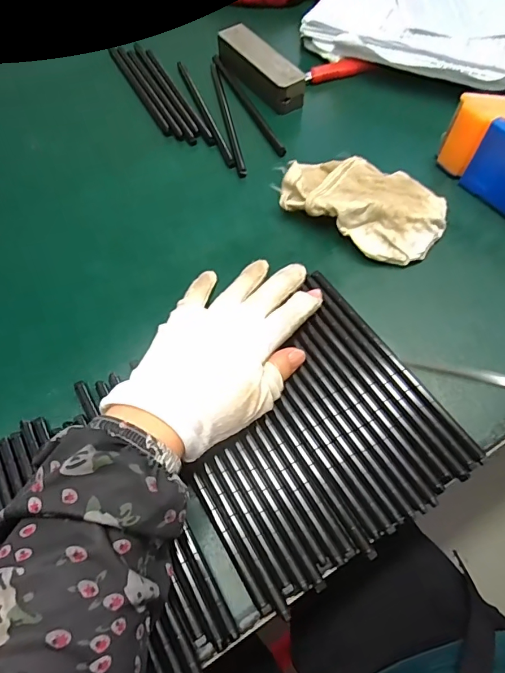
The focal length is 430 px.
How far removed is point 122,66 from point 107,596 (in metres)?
0.524

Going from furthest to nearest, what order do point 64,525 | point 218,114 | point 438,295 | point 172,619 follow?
1. point 218,114
2. point 438,295
3. point 172,619
4. point 64,525

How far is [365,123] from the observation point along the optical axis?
0.443 m

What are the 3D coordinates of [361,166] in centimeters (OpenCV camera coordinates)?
(9.7, -15.1, 38.2)

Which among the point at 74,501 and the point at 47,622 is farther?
the point at 74,501

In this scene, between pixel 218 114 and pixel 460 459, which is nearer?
pixel 460 459

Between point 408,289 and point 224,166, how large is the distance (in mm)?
208

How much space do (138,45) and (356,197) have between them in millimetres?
353

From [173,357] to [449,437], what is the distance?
0.183 m

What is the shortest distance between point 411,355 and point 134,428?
0.196 m

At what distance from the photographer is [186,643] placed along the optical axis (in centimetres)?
22.6

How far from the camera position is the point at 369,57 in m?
0.454

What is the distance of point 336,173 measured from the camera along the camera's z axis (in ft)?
1.220

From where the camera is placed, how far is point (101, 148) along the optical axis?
0.432 meters

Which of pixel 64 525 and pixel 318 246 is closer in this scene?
pixel 64 525

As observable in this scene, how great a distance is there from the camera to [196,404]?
243 mm

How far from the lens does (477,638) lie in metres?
0.340

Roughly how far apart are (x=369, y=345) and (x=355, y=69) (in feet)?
1.120

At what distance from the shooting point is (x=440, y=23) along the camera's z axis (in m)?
0.481

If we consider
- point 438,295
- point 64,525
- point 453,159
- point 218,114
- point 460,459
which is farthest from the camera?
point 218,114

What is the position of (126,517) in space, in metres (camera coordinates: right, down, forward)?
(-0.057, 0.082, 0.194)

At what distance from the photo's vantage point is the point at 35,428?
0.284 meters

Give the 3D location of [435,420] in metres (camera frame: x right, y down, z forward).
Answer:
(0.119, 0.054, 0.279)
